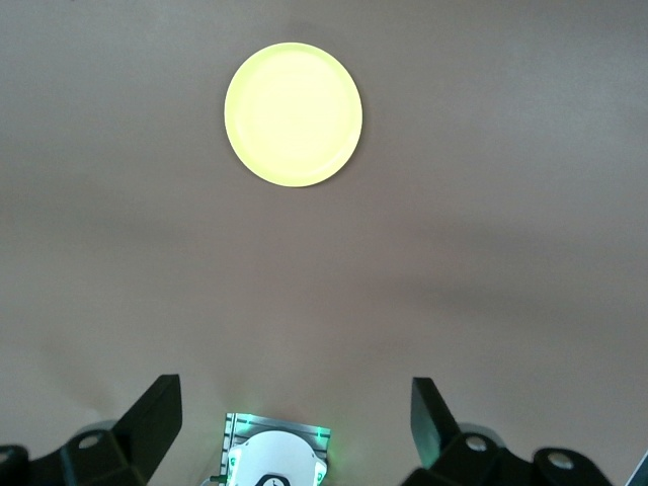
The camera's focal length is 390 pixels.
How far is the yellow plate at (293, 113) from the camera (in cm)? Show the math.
Real size: about 18.8 cm
Edges: (293, 43), (293, 186)
Apparent size = 186 - 43 = 143 px
Depth = focal length * real size / apparent size = 390 * 18.8 / 143 = 51.3 cm
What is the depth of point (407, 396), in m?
0.687
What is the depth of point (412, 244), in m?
0.594
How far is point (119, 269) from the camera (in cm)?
62.6
